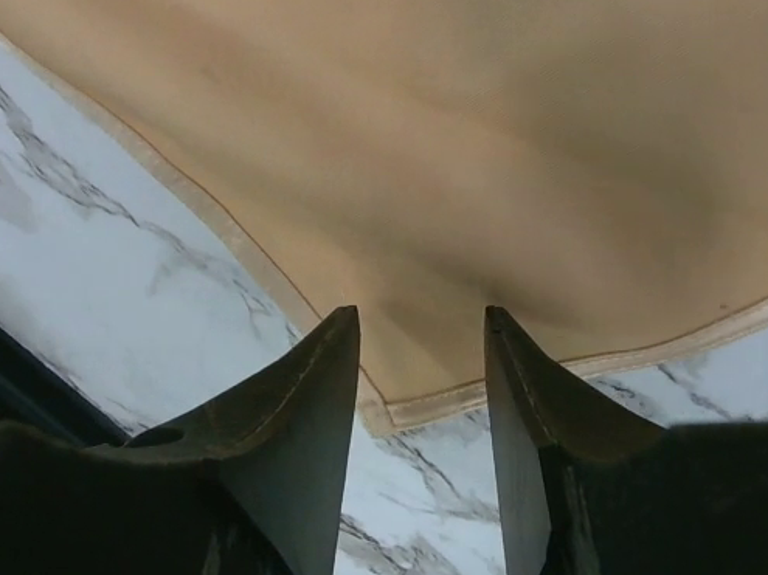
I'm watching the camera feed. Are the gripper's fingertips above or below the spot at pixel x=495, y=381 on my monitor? Above.
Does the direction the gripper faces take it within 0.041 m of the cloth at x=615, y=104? No.
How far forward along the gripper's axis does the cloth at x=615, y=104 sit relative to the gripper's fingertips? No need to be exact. Roughly 2 cm.
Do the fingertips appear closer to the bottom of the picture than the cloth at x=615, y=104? Yes.
